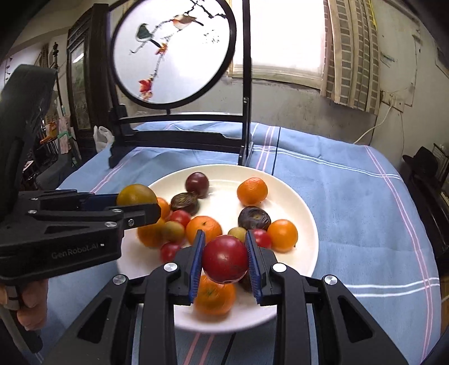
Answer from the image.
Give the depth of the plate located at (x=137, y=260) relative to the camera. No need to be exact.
18 centimetres.
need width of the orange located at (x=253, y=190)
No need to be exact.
Looks like 4 centimetres.
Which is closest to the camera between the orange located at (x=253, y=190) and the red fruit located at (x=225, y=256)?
Should be the red fruit.
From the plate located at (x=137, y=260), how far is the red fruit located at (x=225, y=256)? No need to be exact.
15 centimetres
